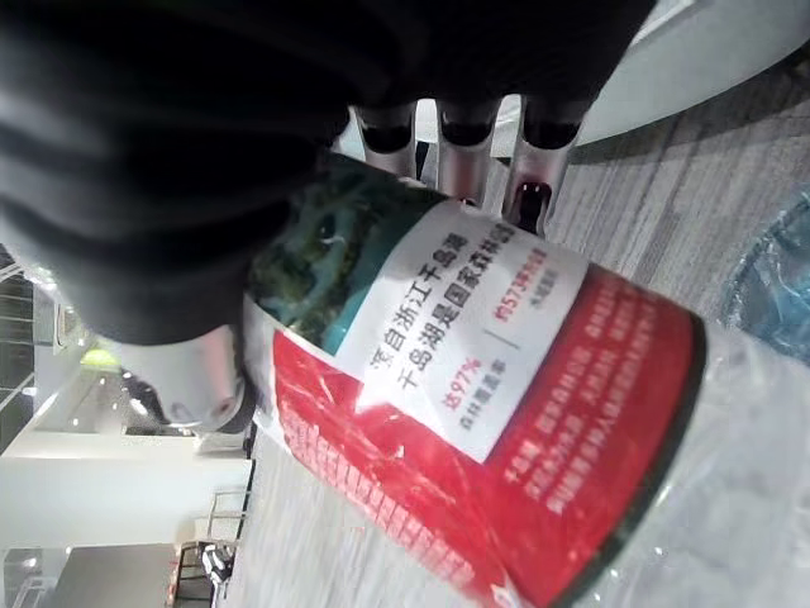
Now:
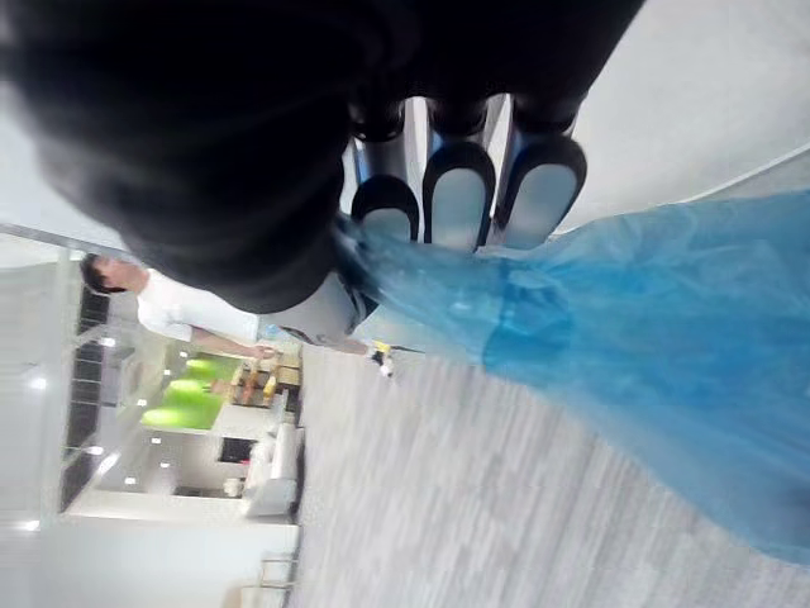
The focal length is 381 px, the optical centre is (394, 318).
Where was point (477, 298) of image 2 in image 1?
moved
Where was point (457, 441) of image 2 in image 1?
hidden
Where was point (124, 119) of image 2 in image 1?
on the gripper
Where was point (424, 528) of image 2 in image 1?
hidden
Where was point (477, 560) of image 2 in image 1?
hidden
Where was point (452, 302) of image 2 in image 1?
moved
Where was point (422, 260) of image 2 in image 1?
moved
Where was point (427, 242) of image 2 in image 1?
moved
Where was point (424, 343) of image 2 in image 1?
moved
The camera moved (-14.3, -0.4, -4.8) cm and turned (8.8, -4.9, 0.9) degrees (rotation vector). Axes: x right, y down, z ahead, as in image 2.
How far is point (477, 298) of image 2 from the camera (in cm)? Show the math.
In image 1: it moved, so can't triangulate
Estimated depth ≈ 10.8 cm
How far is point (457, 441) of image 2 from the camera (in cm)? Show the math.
In image 1: hidden, so can't triangulate
Estimated depth ≈ 146.8 cm
